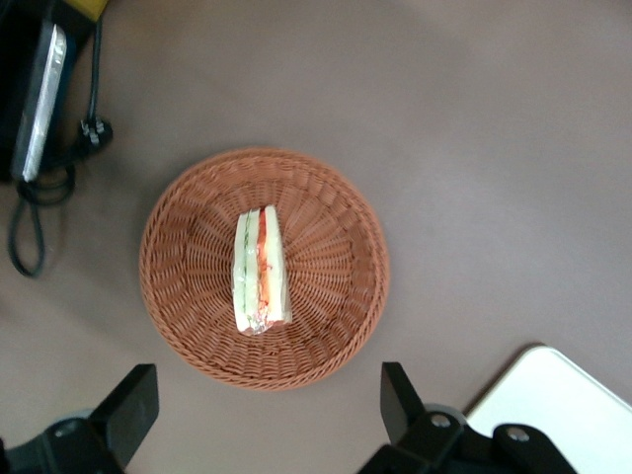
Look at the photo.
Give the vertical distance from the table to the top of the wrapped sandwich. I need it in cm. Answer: 13.1
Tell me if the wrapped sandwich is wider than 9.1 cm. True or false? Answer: false
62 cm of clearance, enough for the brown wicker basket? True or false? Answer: true
